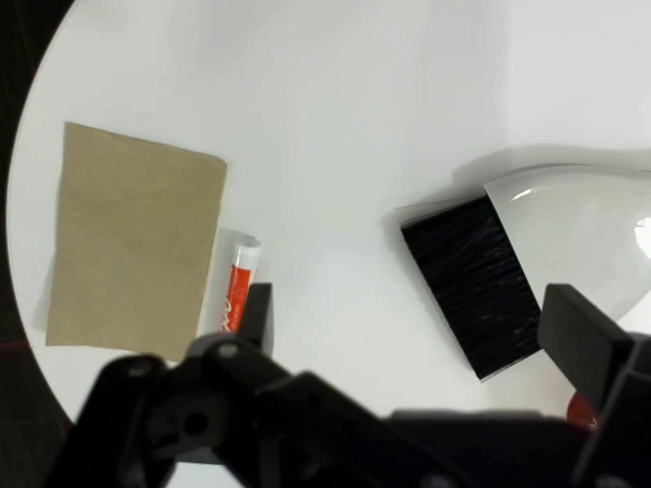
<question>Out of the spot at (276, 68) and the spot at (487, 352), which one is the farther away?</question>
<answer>The spot at (487, 352)</answer>
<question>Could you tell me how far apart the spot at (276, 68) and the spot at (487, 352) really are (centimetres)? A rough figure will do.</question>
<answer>~26 cm</answer>
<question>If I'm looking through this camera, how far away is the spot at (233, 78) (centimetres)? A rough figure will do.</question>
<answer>~31 cm</answer>
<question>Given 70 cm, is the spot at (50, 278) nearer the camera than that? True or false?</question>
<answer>True</answer>
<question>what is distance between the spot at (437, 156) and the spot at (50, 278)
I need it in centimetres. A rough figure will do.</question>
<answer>~29 cm</answer>
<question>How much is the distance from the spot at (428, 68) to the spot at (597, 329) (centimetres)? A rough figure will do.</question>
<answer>~23 cm</answer>
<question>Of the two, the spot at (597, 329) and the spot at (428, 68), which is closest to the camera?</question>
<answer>The spot at (597, 329)</answer>
